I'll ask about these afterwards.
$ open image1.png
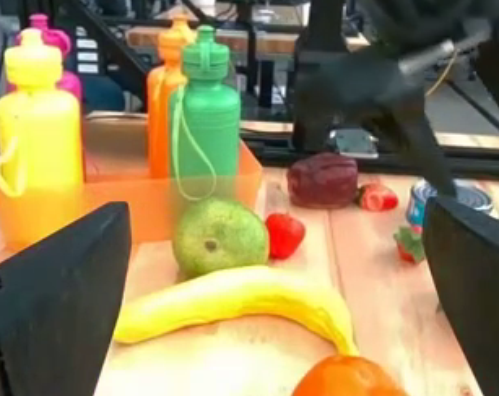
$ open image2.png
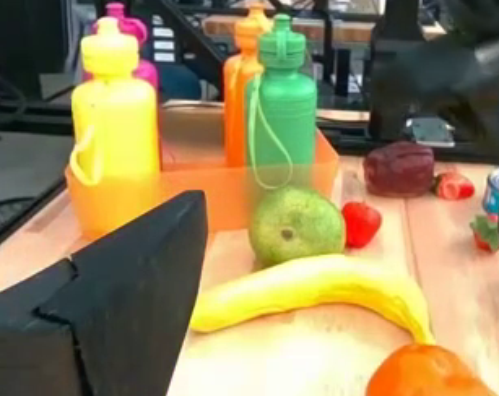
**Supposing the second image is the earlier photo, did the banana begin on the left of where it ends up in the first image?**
no

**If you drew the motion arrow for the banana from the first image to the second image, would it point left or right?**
right

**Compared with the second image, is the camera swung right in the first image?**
yes

